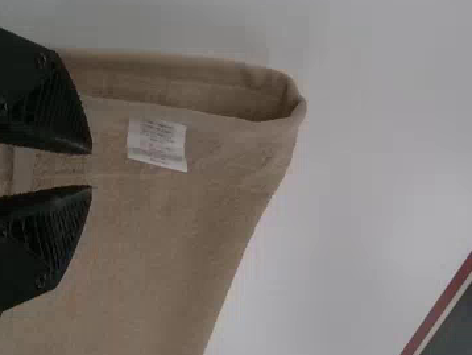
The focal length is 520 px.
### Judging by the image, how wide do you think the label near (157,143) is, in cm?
2.9 cm

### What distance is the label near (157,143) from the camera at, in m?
0.261 m

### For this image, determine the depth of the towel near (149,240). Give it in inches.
12.3 in

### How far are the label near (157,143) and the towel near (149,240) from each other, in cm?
7.7 cm

